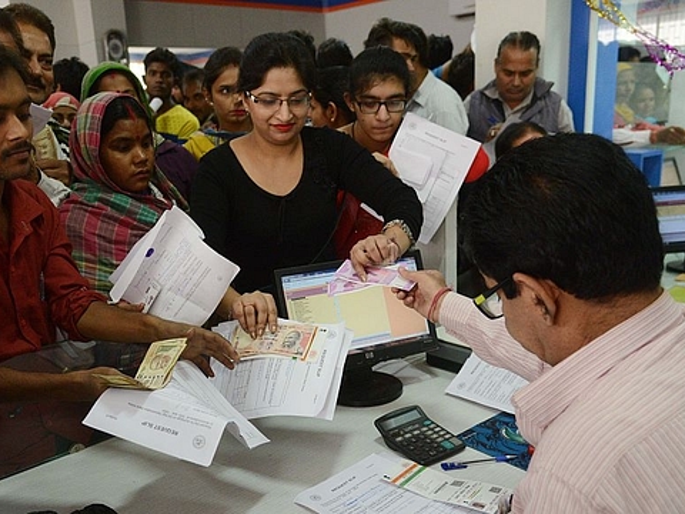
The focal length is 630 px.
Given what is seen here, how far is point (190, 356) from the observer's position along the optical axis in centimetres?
129

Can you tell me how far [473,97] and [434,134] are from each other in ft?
6.23

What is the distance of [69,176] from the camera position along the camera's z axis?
192 centimetres

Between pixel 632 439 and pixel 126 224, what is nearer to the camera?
pixel 632 439

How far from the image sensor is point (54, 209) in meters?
1.52

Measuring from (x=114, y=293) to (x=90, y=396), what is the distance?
1.04 ft

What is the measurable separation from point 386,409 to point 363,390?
0.24 ft

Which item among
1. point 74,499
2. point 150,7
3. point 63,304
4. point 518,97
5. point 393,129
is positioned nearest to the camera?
point 74,499

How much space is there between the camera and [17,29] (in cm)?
200

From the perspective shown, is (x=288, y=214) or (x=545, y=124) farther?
(x=545, y=124)

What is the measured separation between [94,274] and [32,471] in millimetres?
630

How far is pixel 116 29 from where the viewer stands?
644cm

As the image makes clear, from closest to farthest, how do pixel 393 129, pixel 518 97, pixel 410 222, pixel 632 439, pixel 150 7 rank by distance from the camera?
pixel 632 439, pixel 410 222, pixel 393 129, pixel 518 97, pixel 150 7

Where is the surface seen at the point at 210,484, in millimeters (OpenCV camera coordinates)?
(-249, 429, 1174)

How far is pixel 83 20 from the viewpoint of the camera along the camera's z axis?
625 centimetres

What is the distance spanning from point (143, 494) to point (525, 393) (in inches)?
28.7

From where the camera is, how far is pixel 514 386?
1.48m

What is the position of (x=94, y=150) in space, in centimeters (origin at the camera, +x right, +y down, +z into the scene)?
(-69, -30, 173)

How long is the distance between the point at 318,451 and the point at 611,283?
2.38ft

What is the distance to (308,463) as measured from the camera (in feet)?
4.06

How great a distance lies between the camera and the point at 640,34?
10.6 ft

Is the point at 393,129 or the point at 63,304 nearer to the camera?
the point at 63,304

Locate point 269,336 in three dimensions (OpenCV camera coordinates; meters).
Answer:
(-0.16, 0.17, 1.37)
